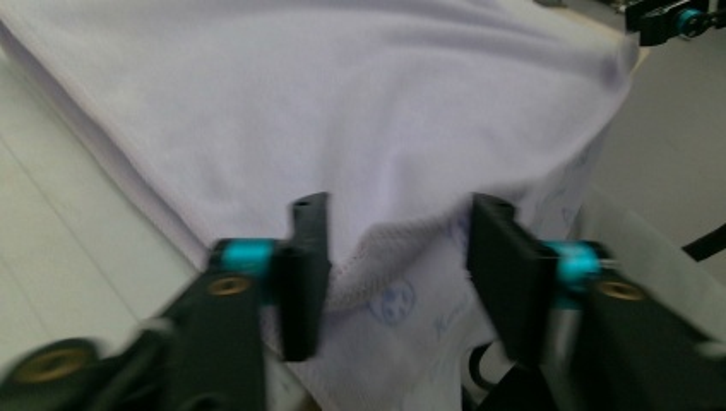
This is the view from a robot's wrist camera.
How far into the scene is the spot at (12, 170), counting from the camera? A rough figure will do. 15cm
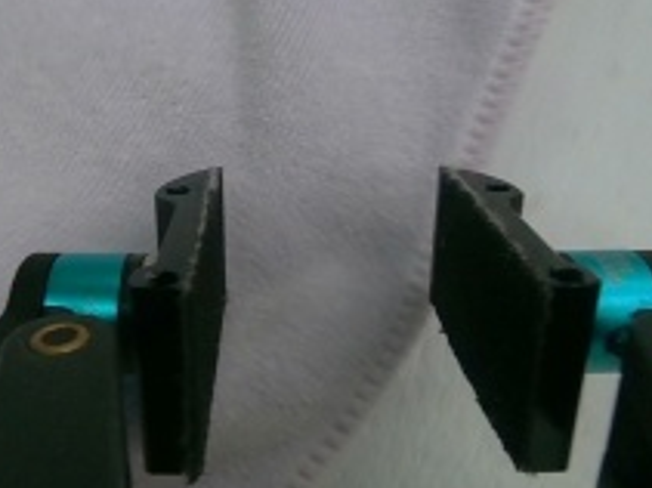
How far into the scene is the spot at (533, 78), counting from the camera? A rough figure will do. 16cm
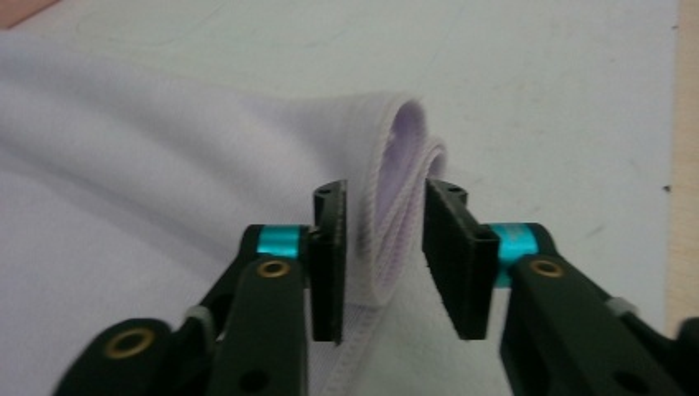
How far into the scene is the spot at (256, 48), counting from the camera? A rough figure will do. 26cm
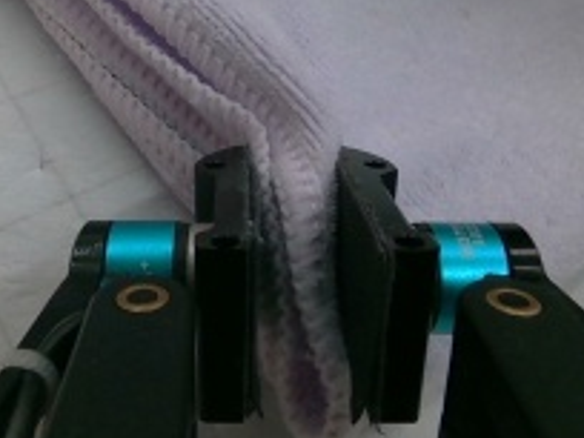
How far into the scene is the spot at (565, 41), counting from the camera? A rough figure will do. 18cm
